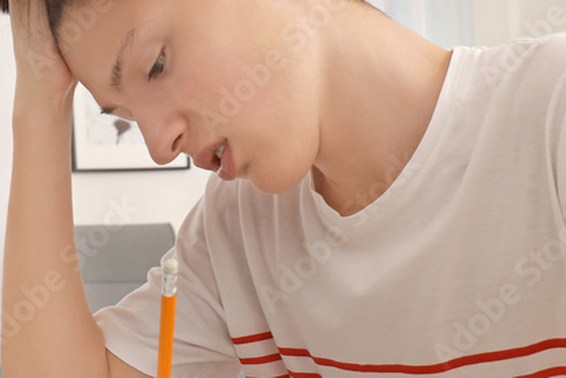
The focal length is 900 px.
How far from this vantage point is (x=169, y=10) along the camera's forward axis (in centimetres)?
82

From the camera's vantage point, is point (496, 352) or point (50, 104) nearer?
point (496, 352)

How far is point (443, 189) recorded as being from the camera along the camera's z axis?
877 millimetres

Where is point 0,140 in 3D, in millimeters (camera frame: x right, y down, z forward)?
(-1038, -181, 3268)

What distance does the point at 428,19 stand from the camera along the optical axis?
4.42m

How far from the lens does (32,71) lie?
3.36 ft

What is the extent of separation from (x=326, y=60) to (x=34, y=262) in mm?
402

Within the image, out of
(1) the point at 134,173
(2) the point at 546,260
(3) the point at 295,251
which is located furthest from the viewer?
(1) the point at 134,173

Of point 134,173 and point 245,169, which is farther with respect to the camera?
point 134,173

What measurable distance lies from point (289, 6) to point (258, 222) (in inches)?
10.4

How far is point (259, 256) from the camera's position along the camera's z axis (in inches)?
40.5

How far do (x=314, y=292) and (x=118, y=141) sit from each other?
8.92ft

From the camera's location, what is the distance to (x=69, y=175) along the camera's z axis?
3.55ft

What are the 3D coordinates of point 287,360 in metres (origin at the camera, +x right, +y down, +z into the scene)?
(0.00, 0.19, 1.02)

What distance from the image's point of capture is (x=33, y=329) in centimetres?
99

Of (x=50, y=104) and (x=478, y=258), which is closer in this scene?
(x=478, y=258)

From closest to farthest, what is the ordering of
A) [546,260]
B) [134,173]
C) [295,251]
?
[546,260] < [295,251] < [134,173]

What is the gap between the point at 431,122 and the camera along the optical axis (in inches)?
34.9

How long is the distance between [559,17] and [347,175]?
3.98 m

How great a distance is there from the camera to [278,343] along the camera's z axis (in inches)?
40.2

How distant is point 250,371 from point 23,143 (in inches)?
15.0

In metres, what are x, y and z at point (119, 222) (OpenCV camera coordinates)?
(-0.67, 0.14, 3.66)

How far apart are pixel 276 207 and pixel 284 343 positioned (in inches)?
6.1
